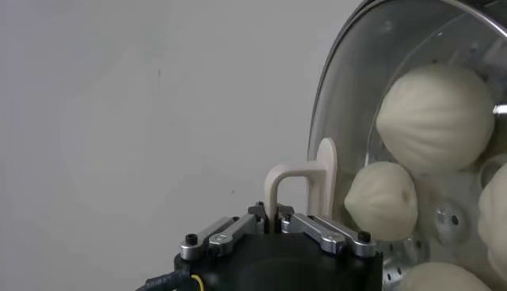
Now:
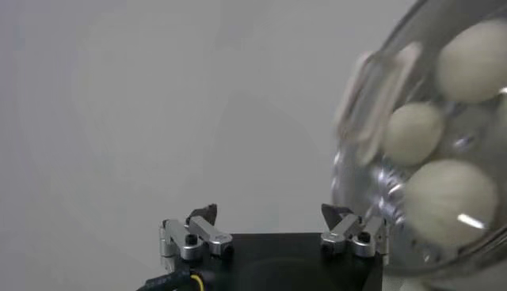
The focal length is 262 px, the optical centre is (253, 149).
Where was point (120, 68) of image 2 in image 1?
[64, 164]
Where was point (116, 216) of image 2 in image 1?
out of view
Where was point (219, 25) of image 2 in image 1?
[156, 86]
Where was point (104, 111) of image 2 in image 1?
[62, 215]
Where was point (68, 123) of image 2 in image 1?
[27, 239]
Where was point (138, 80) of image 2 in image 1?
[87, 171]
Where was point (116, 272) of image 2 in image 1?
out of view
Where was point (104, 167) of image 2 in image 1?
[81, 273]
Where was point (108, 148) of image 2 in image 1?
[78, 252]
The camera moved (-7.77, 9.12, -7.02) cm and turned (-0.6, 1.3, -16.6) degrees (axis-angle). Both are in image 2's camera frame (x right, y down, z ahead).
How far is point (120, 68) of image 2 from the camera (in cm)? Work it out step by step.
In image 1: (64, 164)
Lens distortion: small
Corrected for the turn = (64, 164) rotated by (0.6, -1.3, 16.6) degrees = (59, 105)
Shift in x = 59 - 120 = -61 px
Pixels from centre = 59 - 253 = -194 px
Depth = (focal length × move right - pixels from centre × move ahead) / shift = (262 × (-7.77) - (-194) × (-7.02)) / (-61) = (-2035.74 - 1361.88) / (-61) = -3397.62 / (-61) = 55.7 cm
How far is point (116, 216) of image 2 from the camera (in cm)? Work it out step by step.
In image 1: out of view, so can't triangulate
Depth by eye ≈ 58.5 cm
